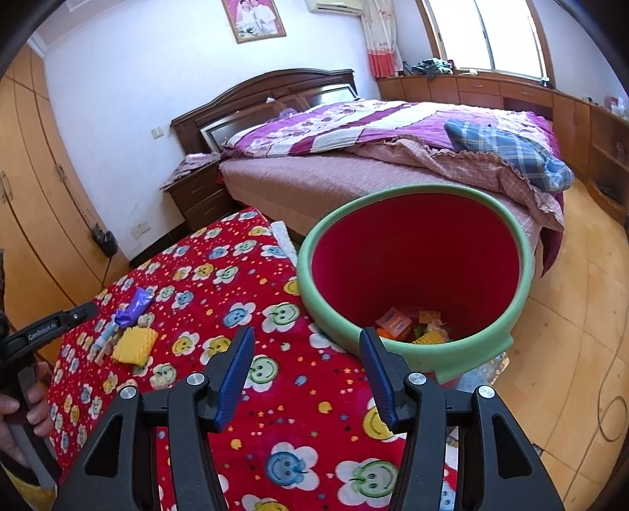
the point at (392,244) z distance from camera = 339 millimetres
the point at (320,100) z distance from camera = 2087 millimetres
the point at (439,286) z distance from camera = 355 millimetres
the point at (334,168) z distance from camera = 830 millimetres
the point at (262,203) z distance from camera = 1286 millimetres
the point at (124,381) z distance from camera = 211 millimetres
